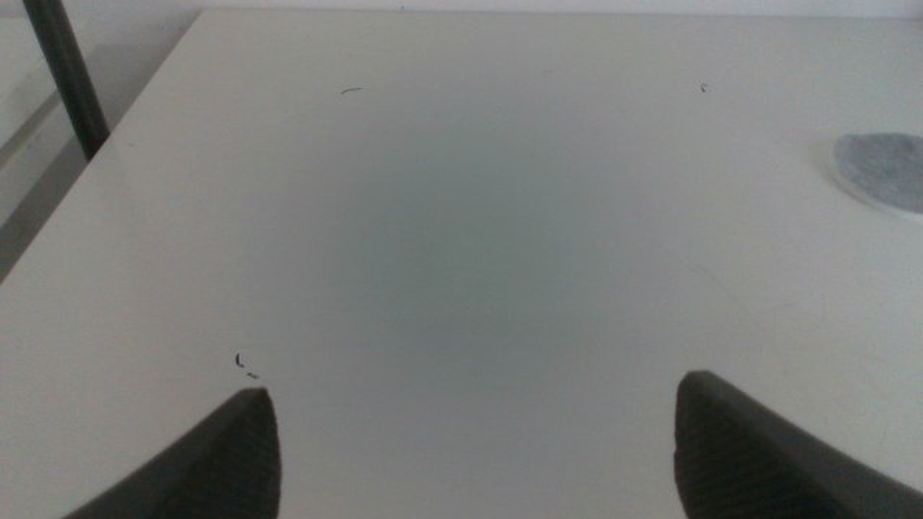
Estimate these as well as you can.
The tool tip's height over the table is 4.2 inches.
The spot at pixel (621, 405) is 0.0 inches above the table.
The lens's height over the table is 8.1 inches.
